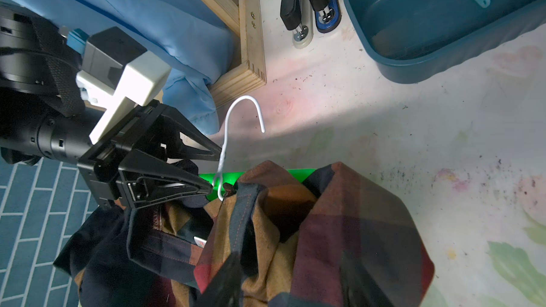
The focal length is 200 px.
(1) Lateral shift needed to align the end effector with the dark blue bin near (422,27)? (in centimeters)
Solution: 17.5 centimeters right
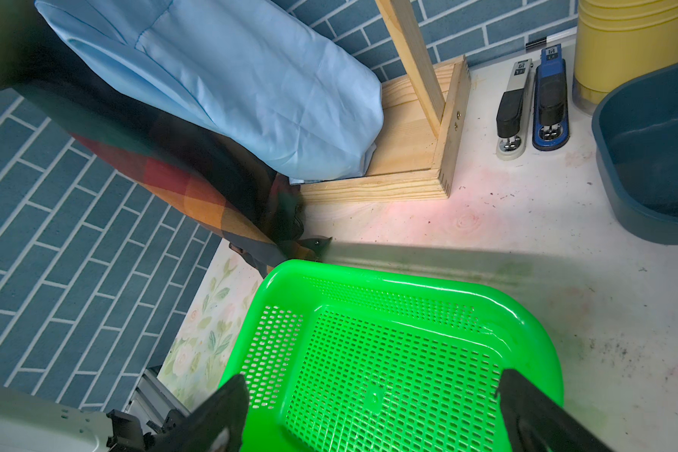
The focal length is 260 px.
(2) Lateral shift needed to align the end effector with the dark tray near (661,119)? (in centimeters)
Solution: 32.7 centimeters right
